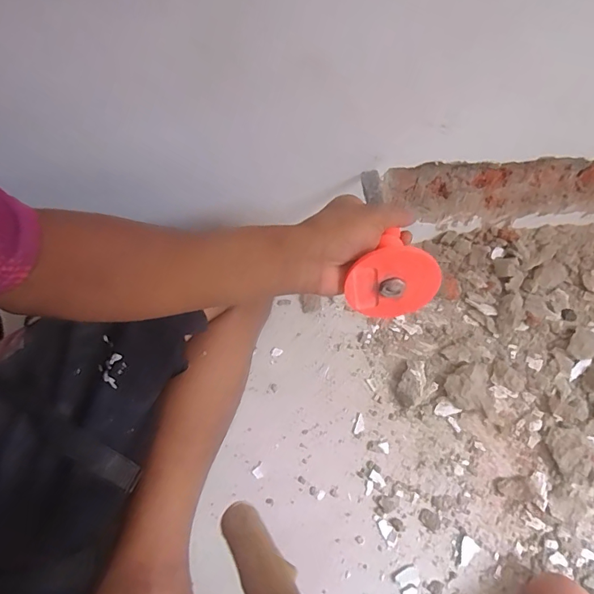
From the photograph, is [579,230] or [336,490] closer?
[336,490]

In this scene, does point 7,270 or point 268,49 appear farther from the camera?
point 268,49

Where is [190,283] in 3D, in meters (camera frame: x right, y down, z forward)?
(-0.087, -0.011, 0.360)

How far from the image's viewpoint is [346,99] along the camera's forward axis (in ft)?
1.43

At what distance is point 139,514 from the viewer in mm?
453

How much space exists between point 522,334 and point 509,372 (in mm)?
64

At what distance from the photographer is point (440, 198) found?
0.59 meters

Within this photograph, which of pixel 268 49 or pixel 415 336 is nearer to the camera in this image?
pixel 268 49

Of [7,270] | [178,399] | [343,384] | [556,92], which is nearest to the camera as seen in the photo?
[7,270]

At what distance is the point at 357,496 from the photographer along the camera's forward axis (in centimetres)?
51.8

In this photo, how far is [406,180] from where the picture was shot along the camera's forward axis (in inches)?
22.56

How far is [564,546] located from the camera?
0.50 m

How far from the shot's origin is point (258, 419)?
549 mm

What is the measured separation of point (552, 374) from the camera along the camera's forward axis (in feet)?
1.89

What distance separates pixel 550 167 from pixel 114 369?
58.8 centimetres

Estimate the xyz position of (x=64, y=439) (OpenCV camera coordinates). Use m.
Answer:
(-0.207, 0.127, 0.392)

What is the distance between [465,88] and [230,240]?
251 mm

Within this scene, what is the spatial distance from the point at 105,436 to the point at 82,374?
0.07 m

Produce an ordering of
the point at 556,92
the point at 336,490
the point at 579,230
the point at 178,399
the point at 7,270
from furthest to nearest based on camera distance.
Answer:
the point at 579,230, the point at 336,490, the point at 178,399, the point at 556,92, the point at 7,270

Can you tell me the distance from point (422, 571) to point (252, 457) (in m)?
0.23

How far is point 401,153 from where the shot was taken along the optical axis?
1.555 feet

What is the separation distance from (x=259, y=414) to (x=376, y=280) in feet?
0.89

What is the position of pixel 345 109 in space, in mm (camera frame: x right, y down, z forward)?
(49, -190, 445)
